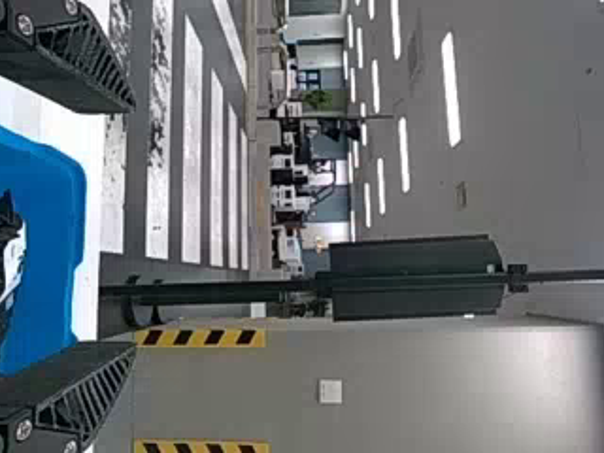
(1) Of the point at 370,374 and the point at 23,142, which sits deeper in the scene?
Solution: the point at 370,374
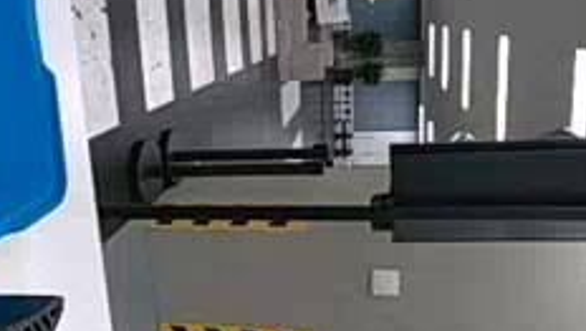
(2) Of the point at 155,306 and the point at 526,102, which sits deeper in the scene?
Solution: the point at 526,102
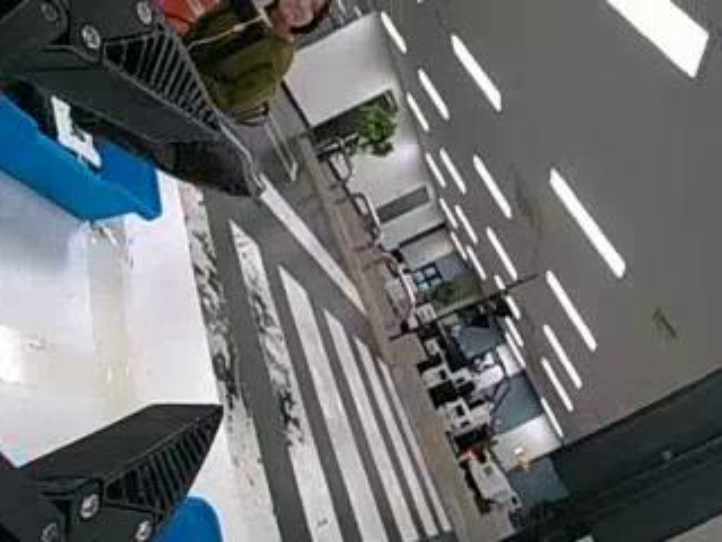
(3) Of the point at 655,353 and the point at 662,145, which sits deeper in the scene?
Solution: the point at 655,353
